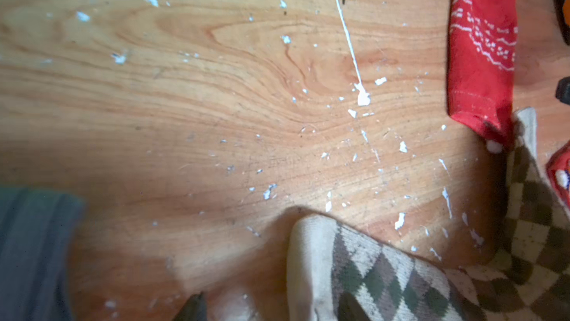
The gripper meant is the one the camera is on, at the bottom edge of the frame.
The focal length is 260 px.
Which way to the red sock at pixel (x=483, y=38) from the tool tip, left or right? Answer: Right
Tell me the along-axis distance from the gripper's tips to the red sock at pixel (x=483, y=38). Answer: 17.1 centimetres
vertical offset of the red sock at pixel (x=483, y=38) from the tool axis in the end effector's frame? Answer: Up: 7.3 centimetres
